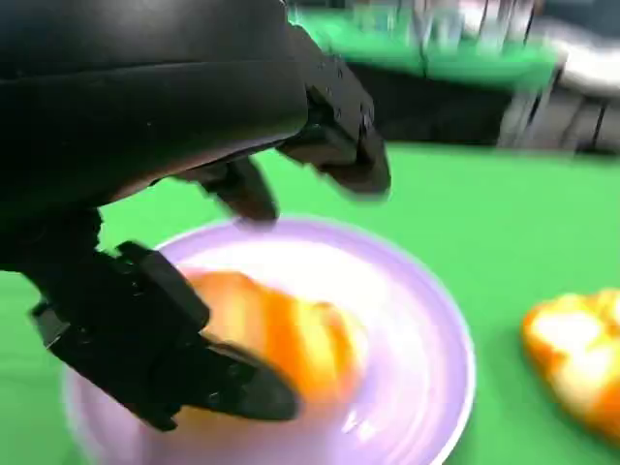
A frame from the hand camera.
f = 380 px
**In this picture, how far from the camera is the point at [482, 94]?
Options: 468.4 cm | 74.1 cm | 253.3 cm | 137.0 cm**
74.1 cm

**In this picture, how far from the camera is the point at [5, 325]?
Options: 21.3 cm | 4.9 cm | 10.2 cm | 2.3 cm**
21.3 cm

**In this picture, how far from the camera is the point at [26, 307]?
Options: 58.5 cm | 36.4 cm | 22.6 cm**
22.6 cm

